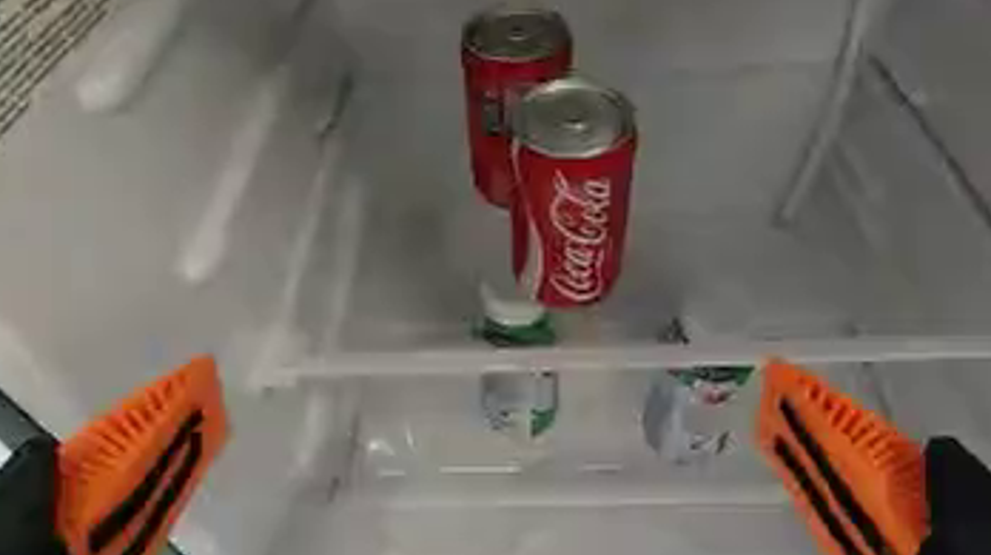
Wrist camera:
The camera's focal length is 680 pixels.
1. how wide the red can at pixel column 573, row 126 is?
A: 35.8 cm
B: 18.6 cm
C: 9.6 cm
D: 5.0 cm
D: 5.0 cm
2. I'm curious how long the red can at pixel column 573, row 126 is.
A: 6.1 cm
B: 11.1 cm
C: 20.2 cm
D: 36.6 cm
B: 11.1 cm
